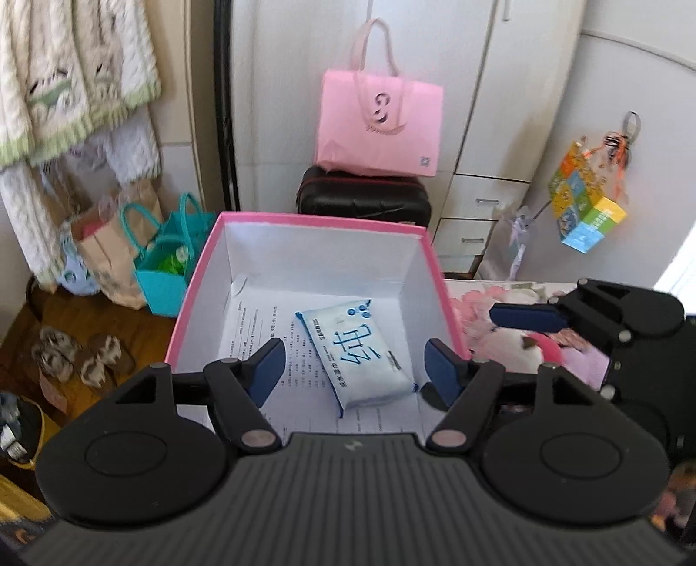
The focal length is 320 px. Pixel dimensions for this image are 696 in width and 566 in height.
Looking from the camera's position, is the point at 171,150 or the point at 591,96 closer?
the point at 591,96

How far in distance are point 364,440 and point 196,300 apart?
21.2 cm

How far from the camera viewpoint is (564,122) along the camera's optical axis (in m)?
0.86

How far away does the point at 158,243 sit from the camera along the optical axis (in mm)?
828

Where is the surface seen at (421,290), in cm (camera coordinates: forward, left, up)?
(30.6, -6.8, -2.1)

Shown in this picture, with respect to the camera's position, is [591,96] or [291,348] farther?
[591,96]

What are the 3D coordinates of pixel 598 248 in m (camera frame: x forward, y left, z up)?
(0.734, -0.714, 0.058)

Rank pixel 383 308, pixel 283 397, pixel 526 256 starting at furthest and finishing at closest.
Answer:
pixel 526 256 → pixel 383 308 → pixel 283 397

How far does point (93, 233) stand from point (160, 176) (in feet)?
1.24

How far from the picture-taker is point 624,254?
0.63 meters

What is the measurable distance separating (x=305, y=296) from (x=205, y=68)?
3.044 ft

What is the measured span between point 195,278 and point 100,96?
71.9cm

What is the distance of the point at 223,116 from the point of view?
600 millimetres

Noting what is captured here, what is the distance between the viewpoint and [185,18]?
63.3cm

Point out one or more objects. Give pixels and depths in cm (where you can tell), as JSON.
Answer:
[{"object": "pink box", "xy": [320, 222], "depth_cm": 30.7}, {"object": "pink tote bag", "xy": [379, 126], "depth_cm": 76.0}, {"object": "teal bag", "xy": [165, 270]}, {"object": "black suitcase", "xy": [366, 200], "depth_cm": 80.7}]

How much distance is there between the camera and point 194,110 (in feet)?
2.83

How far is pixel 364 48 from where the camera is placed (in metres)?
0.71

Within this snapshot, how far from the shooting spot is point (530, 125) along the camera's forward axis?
2.962 ft
